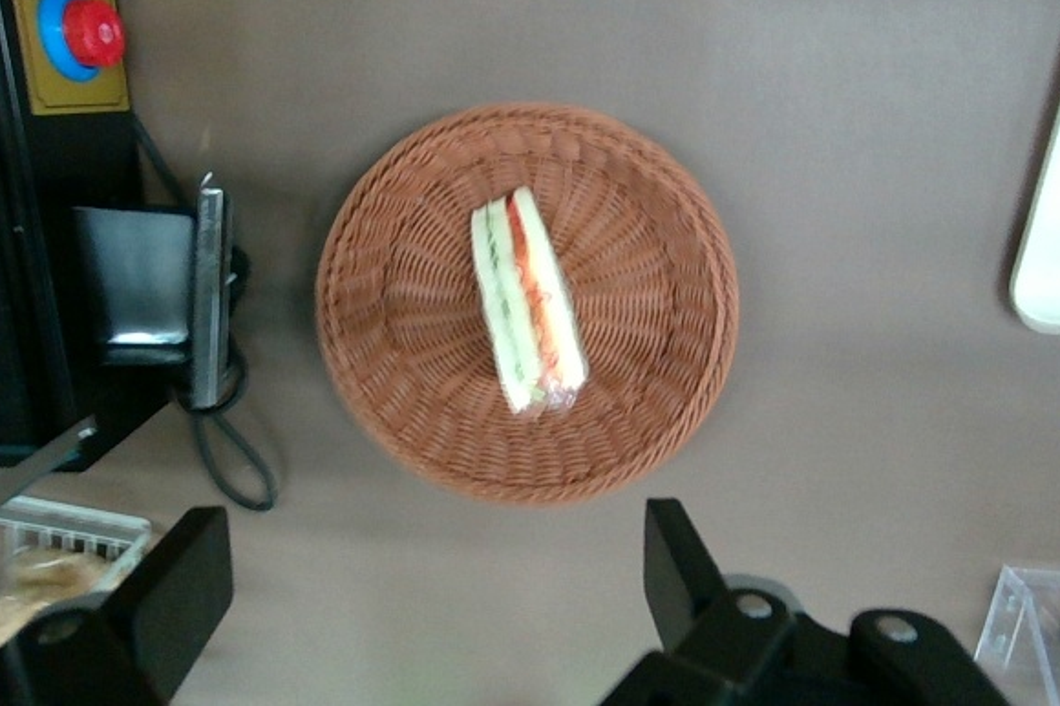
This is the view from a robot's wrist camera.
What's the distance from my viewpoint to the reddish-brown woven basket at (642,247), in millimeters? Maybe 521 millimeters.
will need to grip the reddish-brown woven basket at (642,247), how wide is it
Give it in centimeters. It measures about 29.1 centimeters.
